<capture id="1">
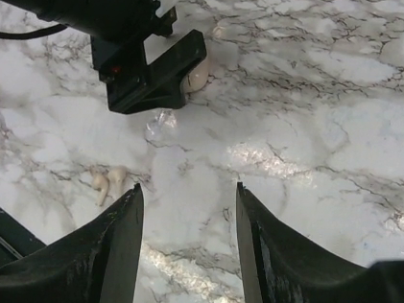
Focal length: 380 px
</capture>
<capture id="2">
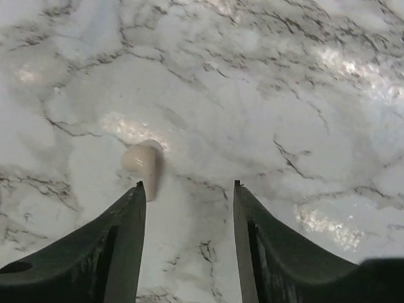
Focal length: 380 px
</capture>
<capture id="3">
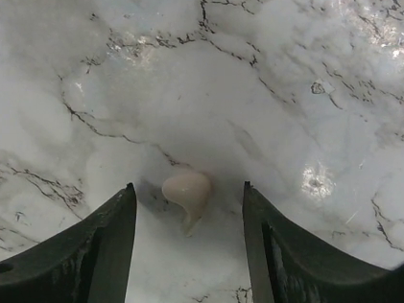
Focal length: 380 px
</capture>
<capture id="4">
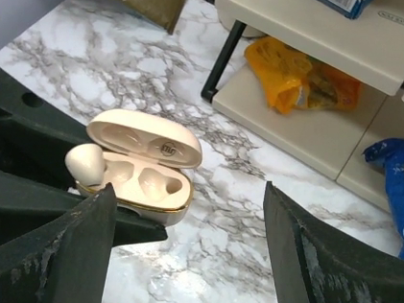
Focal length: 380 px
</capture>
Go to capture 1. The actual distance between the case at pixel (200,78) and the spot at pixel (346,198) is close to 0.170 m.
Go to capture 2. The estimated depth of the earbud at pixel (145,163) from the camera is 0.205 m.
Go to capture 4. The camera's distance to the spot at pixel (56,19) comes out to 0.749 m.
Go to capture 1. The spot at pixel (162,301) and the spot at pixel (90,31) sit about 0.237 m from each other.
